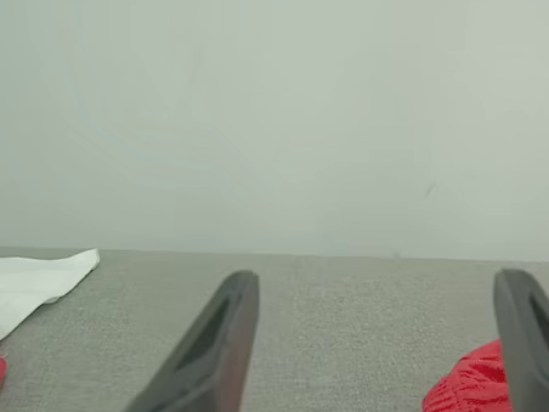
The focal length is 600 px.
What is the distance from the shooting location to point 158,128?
0.655 meters

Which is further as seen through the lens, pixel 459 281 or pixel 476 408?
pixel 459 281

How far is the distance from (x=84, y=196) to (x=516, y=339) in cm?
64.0

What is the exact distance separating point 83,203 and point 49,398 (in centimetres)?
40.7

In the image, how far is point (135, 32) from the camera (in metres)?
0.622

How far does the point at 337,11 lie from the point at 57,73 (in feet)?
0.930

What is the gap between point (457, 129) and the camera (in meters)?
0.658

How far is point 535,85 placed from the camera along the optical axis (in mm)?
642

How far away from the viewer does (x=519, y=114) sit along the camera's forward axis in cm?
65.4

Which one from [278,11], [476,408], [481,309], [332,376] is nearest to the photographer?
[476,408]

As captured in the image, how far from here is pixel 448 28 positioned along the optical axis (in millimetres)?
622

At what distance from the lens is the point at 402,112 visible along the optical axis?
0.651 m

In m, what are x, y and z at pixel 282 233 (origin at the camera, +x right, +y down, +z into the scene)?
(0.012, 0.032, 0.698)

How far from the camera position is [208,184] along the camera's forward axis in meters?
0.676

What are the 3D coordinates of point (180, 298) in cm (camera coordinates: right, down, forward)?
(-5.8, 6.0, 39.7)

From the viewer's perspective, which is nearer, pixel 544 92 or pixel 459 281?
pixel 459 281

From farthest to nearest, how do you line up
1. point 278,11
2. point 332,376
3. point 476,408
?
point 278,11
point 332,376
point 476,408

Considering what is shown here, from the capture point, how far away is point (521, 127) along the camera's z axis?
25.90 inches

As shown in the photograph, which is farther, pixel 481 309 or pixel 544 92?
pixel 544 92

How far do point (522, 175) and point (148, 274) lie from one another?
459mm

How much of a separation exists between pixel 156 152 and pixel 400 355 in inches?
16.09

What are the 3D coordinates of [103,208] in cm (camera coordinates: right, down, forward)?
(-18.0, 0.3, 68.4)

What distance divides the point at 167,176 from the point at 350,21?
25.4cm
